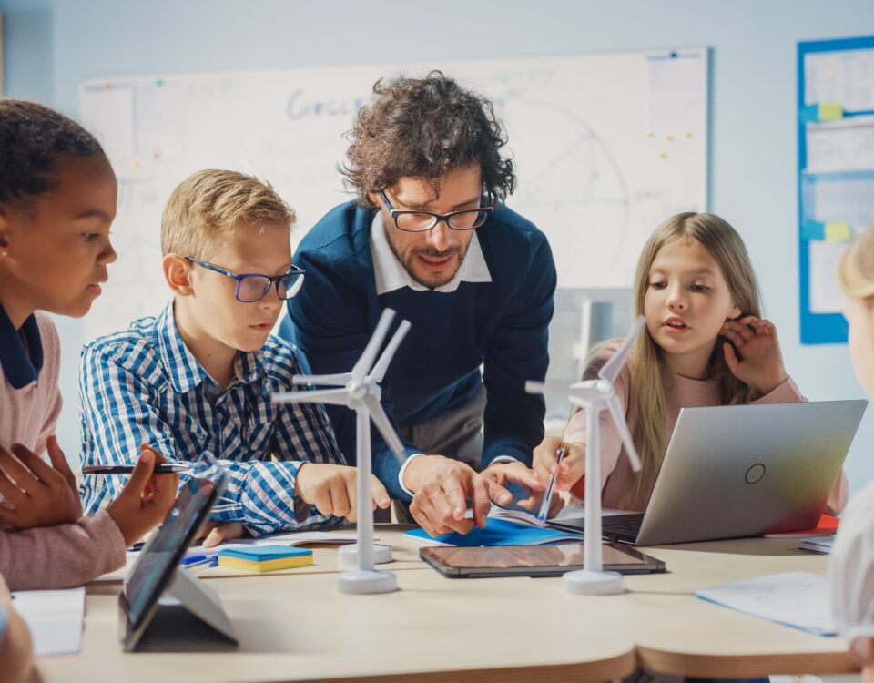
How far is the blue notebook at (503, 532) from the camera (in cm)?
153.4
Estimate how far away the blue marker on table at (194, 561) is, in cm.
138.6
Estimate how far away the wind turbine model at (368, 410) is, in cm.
122.9
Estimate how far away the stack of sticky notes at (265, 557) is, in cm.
135.8
